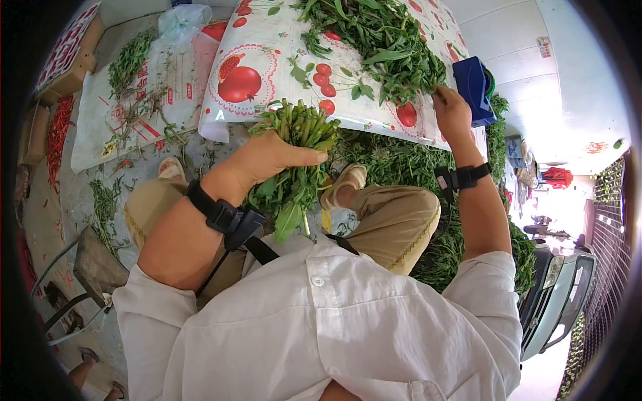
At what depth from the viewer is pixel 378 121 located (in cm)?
31.7

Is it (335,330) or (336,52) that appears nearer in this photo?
(335,330)

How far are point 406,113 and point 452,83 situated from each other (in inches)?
11.31

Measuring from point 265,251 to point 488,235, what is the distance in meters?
0.407

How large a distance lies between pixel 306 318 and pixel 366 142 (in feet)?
2.648

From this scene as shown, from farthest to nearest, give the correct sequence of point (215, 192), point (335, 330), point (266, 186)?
point (266, 186) → point (215, 192) → point (335, 330)

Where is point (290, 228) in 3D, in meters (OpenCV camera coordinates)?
(-0.042, 0.034, 0.249)

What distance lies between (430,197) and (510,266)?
0.894ft

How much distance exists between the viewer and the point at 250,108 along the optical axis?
237 mm

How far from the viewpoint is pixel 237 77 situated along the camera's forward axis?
22.4 cm

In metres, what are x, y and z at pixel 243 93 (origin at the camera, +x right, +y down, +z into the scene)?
(-0.108, -0.141, 0.228)

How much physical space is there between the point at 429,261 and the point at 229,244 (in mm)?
763

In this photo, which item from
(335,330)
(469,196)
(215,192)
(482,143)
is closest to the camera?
(335,330)

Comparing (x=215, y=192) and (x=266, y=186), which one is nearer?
(x=215, y=192)

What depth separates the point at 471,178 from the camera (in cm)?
27.8

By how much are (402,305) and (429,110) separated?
1.303ft

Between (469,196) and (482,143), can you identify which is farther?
(482,143)

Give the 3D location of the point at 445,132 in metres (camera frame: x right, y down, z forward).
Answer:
(0.211, -0.118, 0.299)

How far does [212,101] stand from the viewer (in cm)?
21.7

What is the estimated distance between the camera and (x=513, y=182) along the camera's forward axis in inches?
96.51

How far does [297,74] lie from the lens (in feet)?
0.849

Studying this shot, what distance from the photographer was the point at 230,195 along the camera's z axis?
0.215 meters

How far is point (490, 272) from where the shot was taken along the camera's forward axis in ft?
0.668
